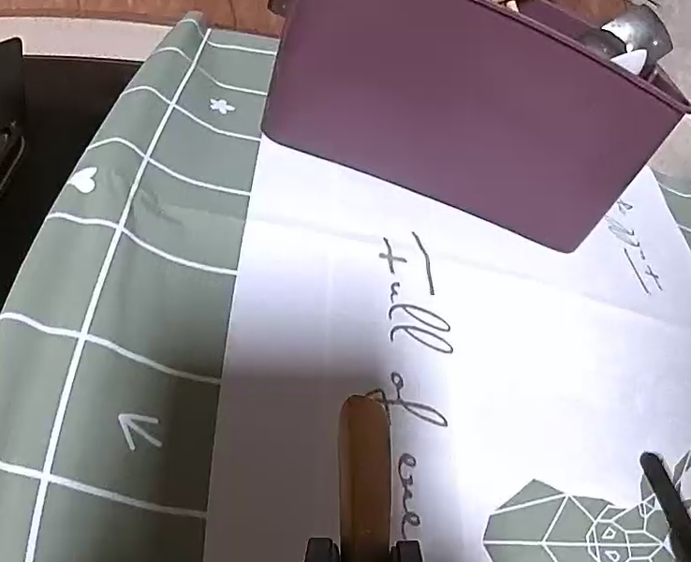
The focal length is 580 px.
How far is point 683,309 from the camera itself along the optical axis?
0.30 meters

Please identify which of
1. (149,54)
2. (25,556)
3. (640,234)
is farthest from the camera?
(640,234)

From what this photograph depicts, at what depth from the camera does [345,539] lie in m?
0.12

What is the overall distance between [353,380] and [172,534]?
0.272ft

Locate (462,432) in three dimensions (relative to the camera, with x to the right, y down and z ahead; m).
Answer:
(0.042, 0.053, 0.198)

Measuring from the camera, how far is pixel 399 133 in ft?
0.88

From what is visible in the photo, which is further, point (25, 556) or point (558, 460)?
point (558, 460)

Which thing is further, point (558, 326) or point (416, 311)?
point (558, 326)

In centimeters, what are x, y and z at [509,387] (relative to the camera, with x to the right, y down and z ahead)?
(6.5, 4.1, 21.9)

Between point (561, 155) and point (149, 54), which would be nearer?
point (561, 155)

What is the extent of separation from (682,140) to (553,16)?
0.22 meters

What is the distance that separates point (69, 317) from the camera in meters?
0.17

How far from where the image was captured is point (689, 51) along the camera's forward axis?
370mm

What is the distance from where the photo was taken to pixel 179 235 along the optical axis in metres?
0.22

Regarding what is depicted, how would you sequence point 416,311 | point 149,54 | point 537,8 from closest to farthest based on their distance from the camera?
point 416,311 → point 537,8 → point 149,54

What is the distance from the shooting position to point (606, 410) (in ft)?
0.74

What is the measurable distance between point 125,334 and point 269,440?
0.06 metres

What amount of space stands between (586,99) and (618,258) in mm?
116

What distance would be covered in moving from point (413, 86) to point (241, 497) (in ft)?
0.61

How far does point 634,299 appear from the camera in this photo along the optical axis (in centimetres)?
29.1

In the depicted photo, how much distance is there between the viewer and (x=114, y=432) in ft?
0.51

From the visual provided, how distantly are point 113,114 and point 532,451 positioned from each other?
22.9cm

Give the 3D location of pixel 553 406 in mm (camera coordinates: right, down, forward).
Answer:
(85, 48, 219)
